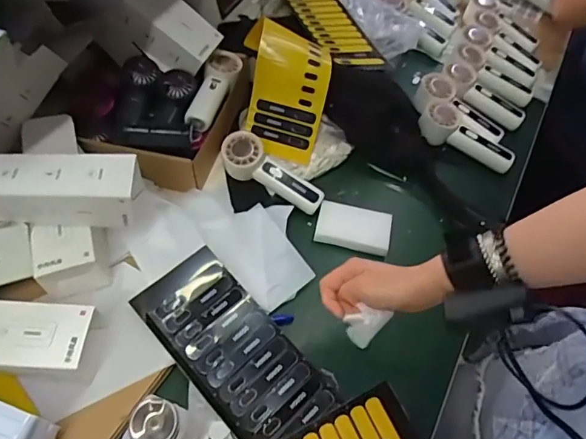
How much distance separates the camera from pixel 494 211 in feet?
2.323

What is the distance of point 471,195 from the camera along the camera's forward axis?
71.7cm

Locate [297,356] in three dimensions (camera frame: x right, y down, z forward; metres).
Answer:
(0.006, 0.157, 0.552)

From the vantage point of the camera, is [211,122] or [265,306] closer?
[265,306]

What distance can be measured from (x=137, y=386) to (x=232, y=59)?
0.488 metres

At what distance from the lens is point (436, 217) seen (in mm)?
692

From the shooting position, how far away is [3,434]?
0.410 m

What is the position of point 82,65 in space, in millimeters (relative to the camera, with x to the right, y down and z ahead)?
(-345, -253, 764)

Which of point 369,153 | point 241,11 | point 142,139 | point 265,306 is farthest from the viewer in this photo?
point 241,11

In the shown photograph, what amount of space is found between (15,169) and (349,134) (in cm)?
44.5

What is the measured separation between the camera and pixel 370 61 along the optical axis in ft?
2.431

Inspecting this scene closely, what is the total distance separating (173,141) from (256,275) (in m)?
0.221

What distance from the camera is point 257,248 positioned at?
24.52 inches

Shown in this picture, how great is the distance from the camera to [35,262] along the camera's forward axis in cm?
51.4

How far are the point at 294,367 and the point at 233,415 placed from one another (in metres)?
0.082

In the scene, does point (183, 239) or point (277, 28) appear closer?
point (183, 239)

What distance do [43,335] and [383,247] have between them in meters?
0.412

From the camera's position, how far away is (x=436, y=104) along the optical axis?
2.447ft

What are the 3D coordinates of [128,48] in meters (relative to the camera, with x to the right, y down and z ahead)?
(-0.249, -0.258, 0.704)

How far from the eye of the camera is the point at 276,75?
67.5 centimetres

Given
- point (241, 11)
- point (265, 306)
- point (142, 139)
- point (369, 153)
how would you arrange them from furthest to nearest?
point (241, 11) → point (369, 153) → point (142, 139) → point (265, 306)

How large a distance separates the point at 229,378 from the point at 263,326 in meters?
0.069

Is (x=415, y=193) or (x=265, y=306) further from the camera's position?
(x=415, y=193)
